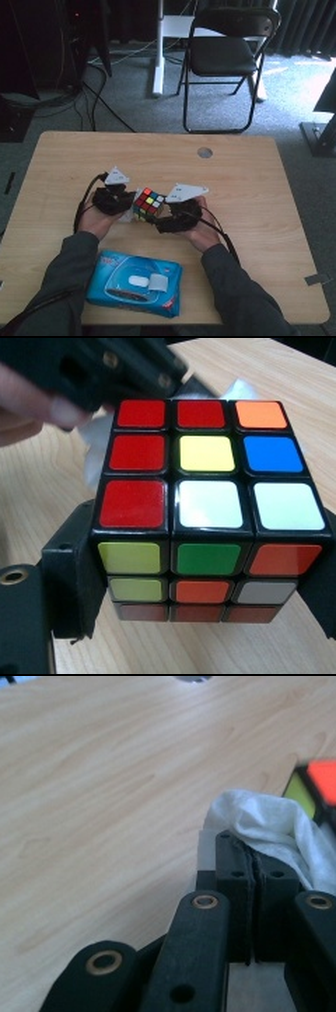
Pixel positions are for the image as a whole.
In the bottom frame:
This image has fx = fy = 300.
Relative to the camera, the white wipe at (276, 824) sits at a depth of 3.4 inches.
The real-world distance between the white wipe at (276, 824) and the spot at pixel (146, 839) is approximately 5.5 inches.
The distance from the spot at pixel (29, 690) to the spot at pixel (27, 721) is 2.0 inches.
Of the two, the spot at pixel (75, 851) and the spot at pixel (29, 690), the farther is the spot at pixel (29, 690).
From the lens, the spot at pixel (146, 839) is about 8.6 inches away.
